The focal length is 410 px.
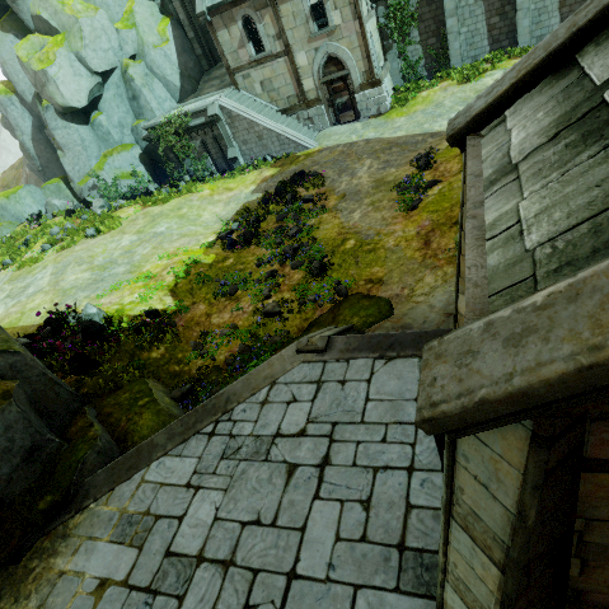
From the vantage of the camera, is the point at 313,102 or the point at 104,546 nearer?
the point at 104,546

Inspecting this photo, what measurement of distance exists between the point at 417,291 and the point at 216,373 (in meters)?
6.01

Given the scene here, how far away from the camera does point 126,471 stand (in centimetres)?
816

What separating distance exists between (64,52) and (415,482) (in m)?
30.2

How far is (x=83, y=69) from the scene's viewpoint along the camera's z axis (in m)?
26.3

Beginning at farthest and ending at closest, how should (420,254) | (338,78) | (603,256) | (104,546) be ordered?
1. (338,78)
2. (420,254)
3. (104,546)
4. (603,256)

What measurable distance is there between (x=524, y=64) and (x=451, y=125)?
95 cm

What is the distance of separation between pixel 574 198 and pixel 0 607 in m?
9.93

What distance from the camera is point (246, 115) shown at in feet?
80.4

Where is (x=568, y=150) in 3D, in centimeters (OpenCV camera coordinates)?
(207, -119, 312)

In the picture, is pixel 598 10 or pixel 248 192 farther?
pixel 248 192

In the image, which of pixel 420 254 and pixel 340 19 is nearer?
pixel 420 254

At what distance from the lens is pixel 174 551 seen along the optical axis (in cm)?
642

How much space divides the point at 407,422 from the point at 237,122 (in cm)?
2273

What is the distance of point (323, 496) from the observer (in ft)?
20.3

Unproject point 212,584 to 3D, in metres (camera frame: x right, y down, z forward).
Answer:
(-1.32, 4.11, 5.77)

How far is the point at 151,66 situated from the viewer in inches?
1099

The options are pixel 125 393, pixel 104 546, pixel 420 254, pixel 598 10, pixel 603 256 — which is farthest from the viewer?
pixel 420 254

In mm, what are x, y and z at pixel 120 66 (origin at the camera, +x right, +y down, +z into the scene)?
(-11357, -14693, 27622)

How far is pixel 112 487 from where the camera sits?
7961 mm

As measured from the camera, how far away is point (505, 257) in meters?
2.87

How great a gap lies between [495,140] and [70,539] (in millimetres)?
9209

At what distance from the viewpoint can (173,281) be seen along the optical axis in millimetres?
15484
